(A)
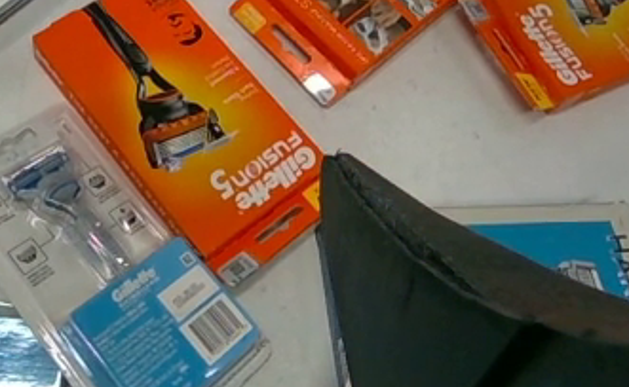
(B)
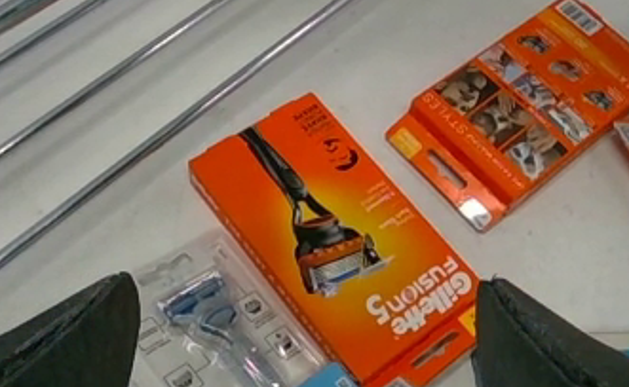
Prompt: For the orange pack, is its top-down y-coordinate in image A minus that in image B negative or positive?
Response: Negative.

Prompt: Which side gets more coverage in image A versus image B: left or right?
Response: Right.

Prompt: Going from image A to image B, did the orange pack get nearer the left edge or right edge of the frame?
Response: Right edge.

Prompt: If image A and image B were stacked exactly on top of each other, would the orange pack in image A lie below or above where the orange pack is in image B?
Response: Above.

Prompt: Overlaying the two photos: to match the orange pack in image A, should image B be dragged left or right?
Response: Left.

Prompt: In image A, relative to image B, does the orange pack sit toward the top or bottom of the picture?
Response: Top.

